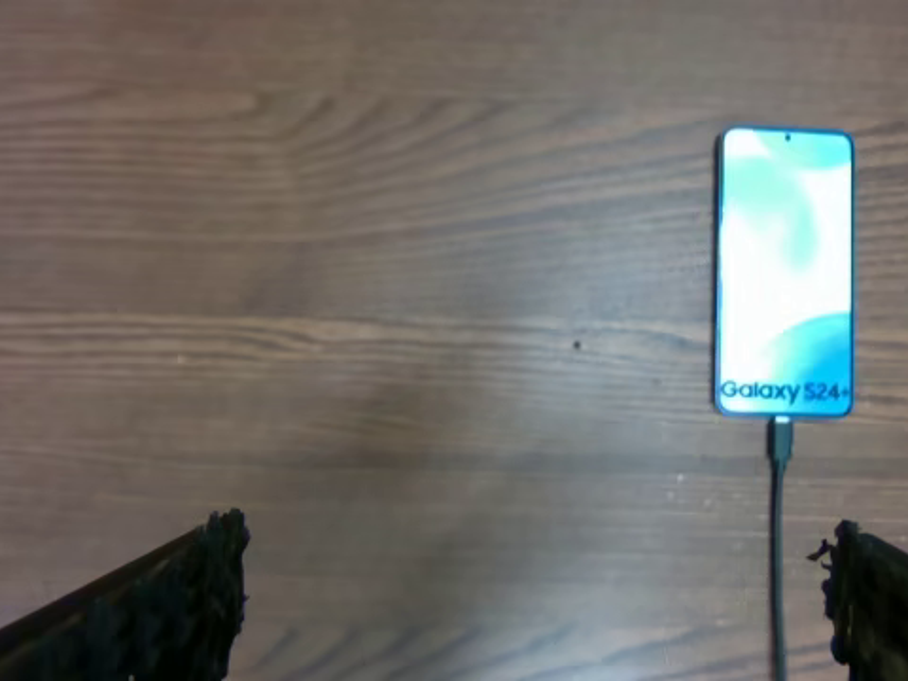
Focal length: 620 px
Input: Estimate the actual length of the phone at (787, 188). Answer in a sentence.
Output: The object referred to as the phone at (787, 188) is roughly 155 millimeters long.
